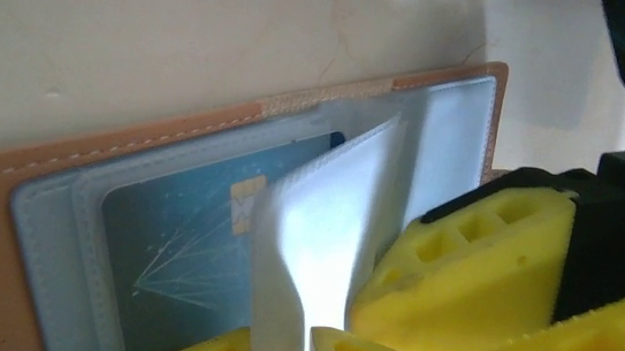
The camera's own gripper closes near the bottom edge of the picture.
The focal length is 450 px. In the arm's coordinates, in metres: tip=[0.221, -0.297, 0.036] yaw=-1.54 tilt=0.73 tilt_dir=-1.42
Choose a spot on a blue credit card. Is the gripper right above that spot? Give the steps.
Blue credit card: at (185, 264)
Spot straight below the gripper: (266, 335)
Error right in the picture ≈ -0.015 m
Error up in the picture ≈ 0.021 m
Picture right, in the arm's axes = (cos(yaw), sin(yaw)) = (cos(-1.54), sin(-1.54)) = (0.031, -1.000)
Picture up, in the arm's axes = (-sin(yaw), cos(yaw)) = (1.000, 0.031)
Move = error right · picture right + error up · picture up = -0.015 · (0.031, -1.000) + 0.021 · (1.000, 0.031) = (0.021, 0.016) m
Target = tip + move = (0.221, -0.297) + (0.021, 0.016) = (0.242, -0.281) m
Length of the move = √(0.021² + 0.016²) = 0.026 m
Lined up (within 0.02 m)? 0.026 ≥ 0.02, so no
